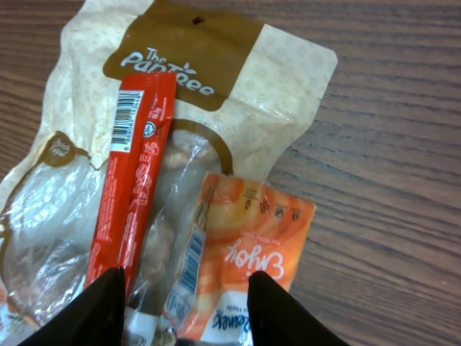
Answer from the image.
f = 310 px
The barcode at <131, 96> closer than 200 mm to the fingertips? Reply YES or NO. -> YES.
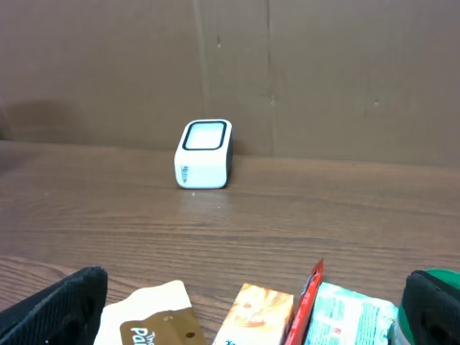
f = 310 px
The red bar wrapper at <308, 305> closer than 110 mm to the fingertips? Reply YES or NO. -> NO.
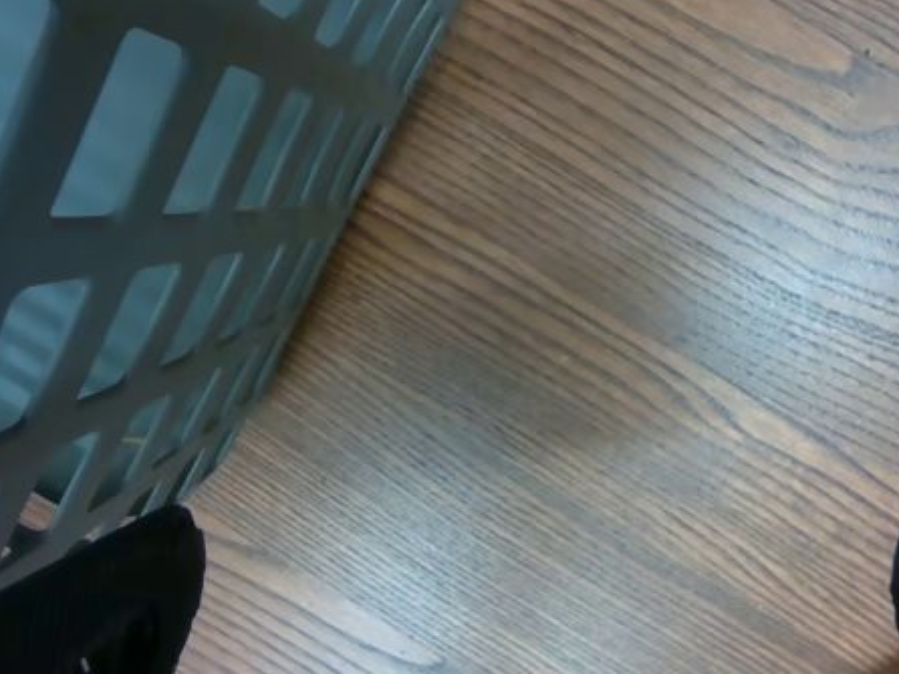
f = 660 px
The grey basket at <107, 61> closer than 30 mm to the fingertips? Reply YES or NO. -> NO.
